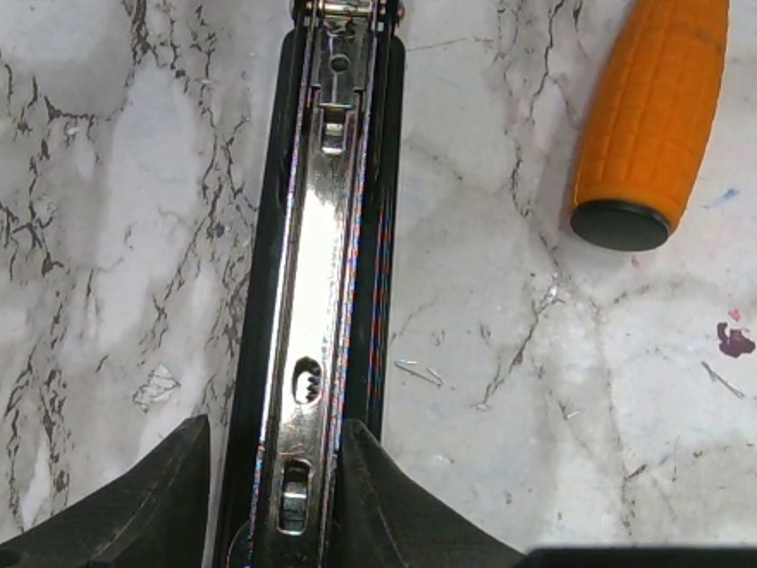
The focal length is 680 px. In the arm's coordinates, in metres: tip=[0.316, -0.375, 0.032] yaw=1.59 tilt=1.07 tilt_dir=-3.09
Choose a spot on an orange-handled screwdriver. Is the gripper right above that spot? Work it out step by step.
Orange-handled screwdriver: pixel (654, 105)
Where the gripper would land: (272, 436)
Gap right in the picture ~ 0.085 m
Gap up in the picture ~ 0.070 m
Picture right, in the arm's axes = (cos(yaw), sin(yaw)) = (cos(1.59), sin(1.59)) = (-0.019, 1.000)
Picture up, in the arm's axes = (-sin(yaw), cos(yaw)) = (-1.000, -0.019)
Move = gap right * picture right + gap up * picture up = 0.085 * (-0.019, 1.000) + 0.070 * (-1.000, -0.019) = (-0.072, 0.084) m
New position = tip + move = (0.316, -0.375) + (-0.072, 0.084) = (0.244, -0.291) m
Length of the move = sqrt((-0.072)**2 + 0.084**2) = 0.111 m
Lined up (within 0.02 m)? 0.111 >= 0.02, so no
